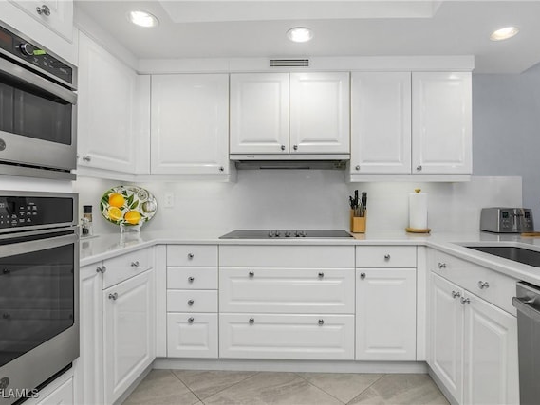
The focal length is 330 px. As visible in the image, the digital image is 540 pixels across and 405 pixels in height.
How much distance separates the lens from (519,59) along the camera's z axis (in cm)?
232

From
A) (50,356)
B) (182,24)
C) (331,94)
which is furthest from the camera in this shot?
(331,94)

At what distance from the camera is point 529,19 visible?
72.1 inches

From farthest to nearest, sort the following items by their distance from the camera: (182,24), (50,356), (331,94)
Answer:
(331,94), (182,24), (50,356)

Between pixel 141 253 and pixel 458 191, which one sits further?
pixel 458 191

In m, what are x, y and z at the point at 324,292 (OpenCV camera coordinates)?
(0.35, 0.59, 2.13)

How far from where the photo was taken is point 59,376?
3.83 feet

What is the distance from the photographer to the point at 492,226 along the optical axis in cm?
241

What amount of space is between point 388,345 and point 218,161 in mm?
1707

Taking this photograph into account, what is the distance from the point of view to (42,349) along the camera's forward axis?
106cm

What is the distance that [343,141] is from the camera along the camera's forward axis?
236 cm

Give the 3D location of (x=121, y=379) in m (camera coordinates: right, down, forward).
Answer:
(-0.77, 0.92, 1.73)

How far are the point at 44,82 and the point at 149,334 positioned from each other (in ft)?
5.28

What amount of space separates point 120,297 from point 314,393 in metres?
1.25

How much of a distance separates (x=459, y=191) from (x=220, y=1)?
88.1 inches

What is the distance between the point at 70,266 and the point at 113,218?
123 centimetres

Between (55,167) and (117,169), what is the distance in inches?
45.9

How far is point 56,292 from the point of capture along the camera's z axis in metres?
1.12

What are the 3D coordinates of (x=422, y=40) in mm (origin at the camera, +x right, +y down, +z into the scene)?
(984, -1044, 2096)

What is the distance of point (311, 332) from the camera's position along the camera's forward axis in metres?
2.13

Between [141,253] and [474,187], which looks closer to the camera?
[141,253]

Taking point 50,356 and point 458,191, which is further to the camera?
point 458,191

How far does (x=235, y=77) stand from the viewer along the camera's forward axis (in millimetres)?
2410
